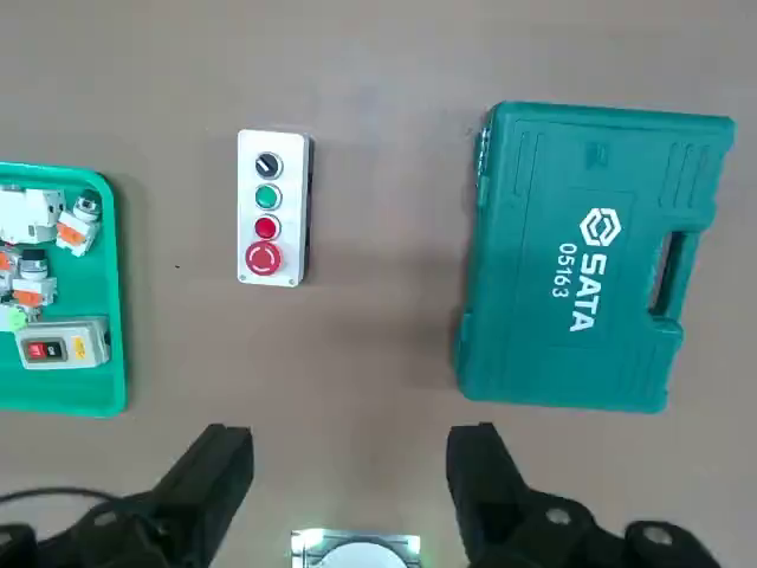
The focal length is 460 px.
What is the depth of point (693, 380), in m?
0.617
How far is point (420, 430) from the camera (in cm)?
65.0
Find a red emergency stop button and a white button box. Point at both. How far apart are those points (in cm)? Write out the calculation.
Red emergency stop button: pixel (263, 256), depth ≈ 50.8 cm
White button box: pixel (293, 213), depth ≈ 50.6 cm
Difference across the image ≈ 5.8 cm
Depth difference = 50.8 - 50.6 = 0.2 cm
Total distance = sqrt(difference across the image^2 + depth difference^2) = sqrt(5.8^2 + 0.2^2) = 5.8 cm
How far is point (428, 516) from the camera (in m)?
0.689
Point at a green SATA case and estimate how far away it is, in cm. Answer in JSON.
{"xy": [590, 253], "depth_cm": 50.5}
